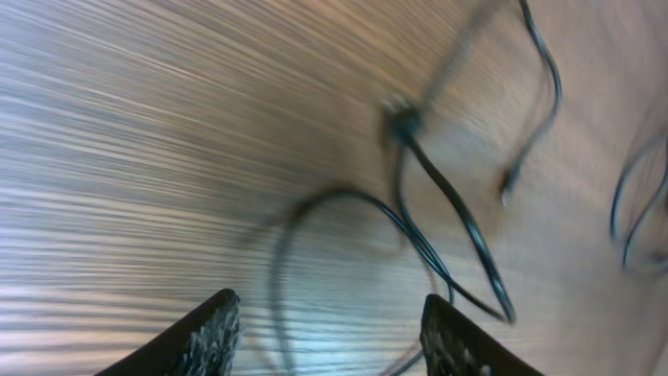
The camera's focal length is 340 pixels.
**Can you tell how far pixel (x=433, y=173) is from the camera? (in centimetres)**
Roughly 19.4 cm.

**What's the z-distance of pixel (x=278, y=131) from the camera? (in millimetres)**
Around 140 mm.

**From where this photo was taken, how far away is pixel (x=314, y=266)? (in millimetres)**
It's 167 mm away.

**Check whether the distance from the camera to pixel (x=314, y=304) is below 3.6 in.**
no

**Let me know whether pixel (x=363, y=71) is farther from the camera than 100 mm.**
yes

